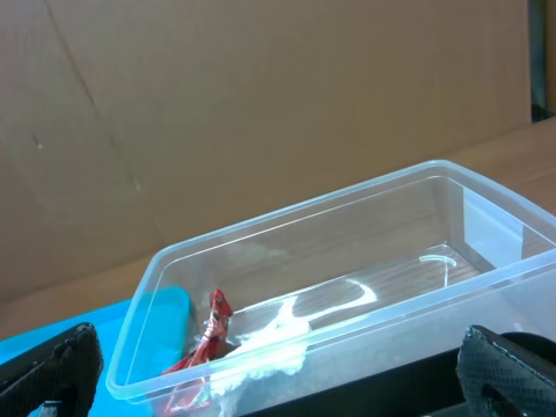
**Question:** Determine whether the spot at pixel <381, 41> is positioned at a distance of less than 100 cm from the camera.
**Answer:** yes

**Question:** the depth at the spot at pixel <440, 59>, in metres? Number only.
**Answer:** 0.59

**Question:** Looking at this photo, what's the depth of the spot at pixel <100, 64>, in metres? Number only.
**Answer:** 0.52

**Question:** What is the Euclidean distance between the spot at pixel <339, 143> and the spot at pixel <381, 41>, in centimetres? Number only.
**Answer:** 16

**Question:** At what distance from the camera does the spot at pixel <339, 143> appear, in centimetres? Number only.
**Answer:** 62

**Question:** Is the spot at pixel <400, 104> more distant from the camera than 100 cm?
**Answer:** no

